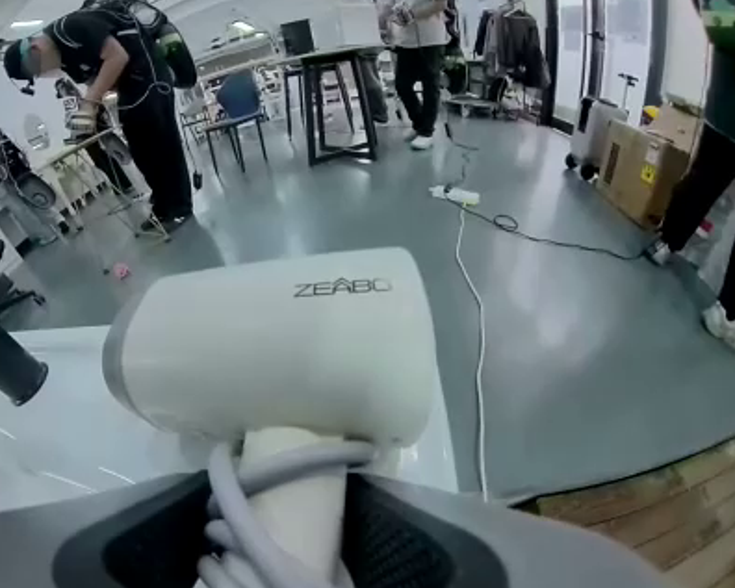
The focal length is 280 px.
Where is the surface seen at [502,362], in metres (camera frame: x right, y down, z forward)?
(0.348, 0.163, 0.711)

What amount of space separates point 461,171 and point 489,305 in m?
1.196

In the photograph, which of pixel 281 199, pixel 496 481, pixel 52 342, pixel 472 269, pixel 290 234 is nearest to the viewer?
pixel 52 342

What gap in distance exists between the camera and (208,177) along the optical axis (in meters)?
2.083

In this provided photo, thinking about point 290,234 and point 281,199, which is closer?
point 290,234

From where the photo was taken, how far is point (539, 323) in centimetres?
81.4

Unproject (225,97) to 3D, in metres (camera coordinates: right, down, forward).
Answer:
(-1.036, -1.683, 1.918)

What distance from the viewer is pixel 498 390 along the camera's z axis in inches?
25.55

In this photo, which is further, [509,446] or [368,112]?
[368,112]

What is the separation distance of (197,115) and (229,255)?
439.5 cm

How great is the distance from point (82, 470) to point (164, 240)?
1.606m

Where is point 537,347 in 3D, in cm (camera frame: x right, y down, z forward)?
(46.7, 13.0, 74.8)

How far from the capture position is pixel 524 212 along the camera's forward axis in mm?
1349

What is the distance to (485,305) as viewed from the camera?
0.868 meters

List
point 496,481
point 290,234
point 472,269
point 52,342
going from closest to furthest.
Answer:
point 52,342 < point 496,481 < point 472,269 < point 290,234

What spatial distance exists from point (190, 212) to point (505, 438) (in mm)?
1828

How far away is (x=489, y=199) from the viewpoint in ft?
4.745

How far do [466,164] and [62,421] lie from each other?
2.179 metres

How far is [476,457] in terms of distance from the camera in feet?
1.728

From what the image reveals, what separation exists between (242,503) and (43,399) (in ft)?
0.650

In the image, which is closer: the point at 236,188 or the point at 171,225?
the point at 171,225

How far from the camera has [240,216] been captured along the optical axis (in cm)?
141.0

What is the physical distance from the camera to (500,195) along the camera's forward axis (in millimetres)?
1485
